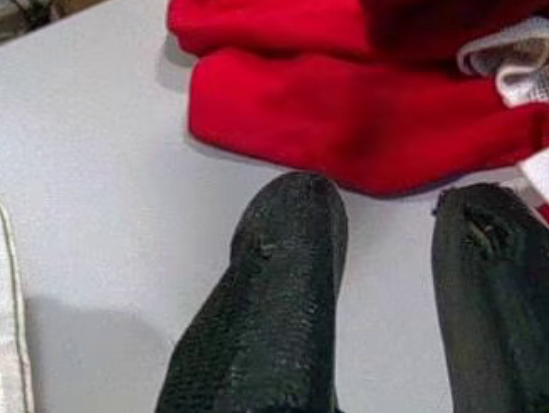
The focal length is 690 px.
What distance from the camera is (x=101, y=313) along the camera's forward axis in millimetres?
312

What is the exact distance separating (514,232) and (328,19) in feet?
1.230

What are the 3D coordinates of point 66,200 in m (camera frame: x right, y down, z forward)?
(-0.117, -0.004, 0.396)

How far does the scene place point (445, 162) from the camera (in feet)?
0.987

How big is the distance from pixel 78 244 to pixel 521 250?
1.023 ft

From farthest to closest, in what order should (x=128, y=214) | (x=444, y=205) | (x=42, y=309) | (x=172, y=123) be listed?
(x=172, y=123), (x=128, y=214), (x=42, y=309), (x=444, y=205)

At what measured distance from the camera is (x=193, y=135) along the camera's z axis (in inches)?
16.21

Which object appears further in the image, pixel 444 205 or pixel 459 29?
pixel 459 29

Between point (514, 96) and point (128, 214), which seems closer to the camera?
point (514, 96)

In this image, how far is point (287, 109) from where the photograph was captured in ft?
1.260

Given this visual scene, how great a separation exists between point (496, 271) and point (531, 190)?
21.0 centimetres

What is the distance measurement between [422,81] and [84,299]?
0.197 metres

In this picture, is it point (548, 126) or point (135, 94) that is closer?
point (548, 126)

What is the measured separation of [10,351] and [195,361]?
178 mm

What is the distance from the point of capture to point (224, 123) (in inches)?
15.57

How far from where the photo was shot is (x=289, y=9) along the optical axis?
46.0 centimetres

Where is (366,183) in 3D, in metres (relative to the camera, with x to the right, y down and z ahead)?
(0.042, -0.011, 0.313)

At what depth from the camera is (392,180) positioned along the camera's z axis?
30.7cm

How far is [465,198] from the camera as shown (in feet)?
0.296

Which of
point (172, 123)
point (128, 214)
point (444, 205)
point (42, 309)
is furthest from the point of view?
point (172, 123)

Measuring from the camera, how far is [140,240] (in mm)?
345

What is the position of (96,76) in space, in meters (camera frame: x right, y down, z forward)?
(-0.135, -0.099, 0.526)

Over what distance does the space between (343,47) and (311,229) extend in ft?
1.115
